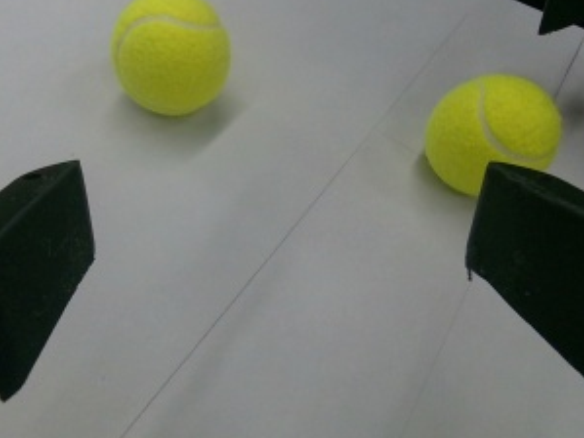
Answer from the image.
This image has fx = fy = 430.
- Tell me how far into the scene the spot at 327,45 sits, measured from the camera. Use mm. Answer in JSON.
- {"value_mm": 324}
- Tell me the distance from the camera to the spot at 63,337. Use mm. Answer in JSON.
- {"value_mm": 174}
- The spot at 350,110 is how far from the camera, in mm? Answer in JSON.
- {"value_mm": 290}
